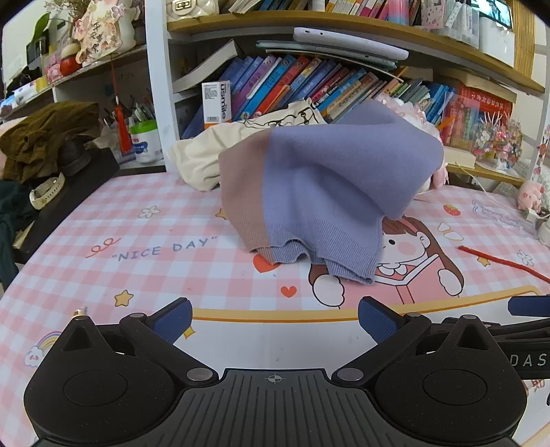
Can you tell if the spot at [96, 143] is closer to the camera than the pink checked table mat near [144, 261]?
no
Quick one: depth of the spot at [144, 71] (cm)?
approx. 62.0 centimeters
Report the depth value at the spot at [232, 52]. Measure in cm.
approx. 41.7 centimeters
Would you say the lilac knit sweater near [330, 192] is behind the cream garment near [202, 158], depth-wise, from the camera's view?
no
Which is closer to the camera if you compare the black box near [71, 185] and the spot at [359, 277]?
the spot at [359, 277]
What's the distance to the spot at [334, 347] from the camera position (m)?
approx. 0.212 meters
